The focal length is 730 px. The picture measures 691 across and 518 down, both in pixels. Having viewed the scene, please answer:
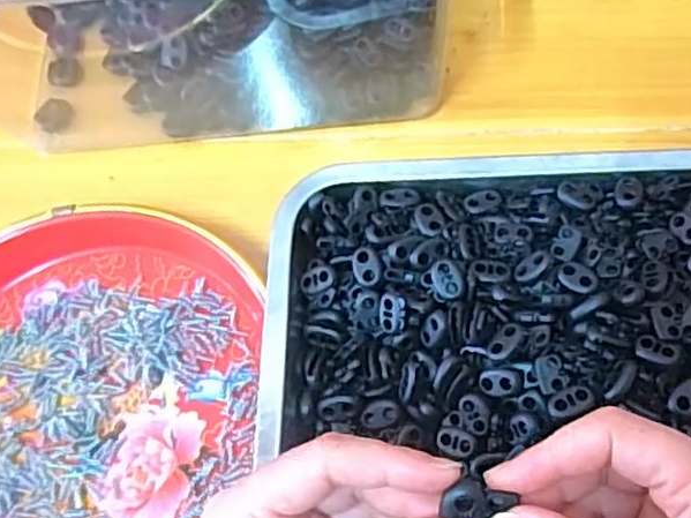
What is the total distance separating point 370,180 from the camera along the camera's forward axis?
40.6cm

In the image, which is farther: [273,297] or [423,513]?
[273,297]

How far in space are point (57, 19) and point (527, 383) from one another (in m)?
0.412

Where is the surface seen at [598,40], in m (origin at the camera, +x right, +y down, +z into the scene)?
(0.167, -0.144, 0.467)

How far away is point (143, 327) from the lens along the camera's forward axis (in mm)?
420

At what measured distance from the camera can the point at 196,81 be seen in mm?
472

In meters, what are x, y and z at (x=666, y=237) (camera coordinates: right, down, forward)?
(0.164, -0.012, 0.354)

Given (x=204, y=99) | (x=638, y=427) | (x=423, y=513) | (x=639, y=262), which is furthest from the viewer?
(x=204, y=99)

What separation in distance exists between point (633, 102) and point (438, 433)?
0.813ft

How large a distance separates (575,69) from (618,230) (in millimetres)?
146

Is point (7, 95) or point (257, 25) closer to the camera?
point (257, 25)

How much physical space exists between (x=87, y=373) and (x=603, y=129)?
1.083 ft

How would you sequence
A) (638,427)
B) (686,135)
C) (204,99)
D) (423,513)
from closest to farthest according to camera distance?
(638,427) < (423,513) < (686,135) < (204,99)

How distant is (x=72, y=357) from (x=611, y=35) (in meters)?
0.383

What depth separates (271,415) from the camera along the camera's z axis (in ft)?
1.156

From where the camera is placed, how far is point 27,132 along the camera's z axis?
1.658 feet

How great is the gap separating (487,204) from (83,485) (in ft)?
0.834

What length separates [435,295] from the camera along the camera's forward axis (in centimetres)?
35.5

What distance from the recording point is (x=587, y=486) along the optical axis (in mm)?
233

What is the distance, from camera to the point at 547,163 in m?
0.387

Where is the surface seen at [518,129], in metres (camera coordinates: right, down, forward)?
(0.109, -0.081, 0.450)

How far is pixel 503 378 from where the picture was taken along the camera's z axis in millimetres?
327

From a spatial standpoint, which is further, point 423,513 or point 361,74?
point 361,74
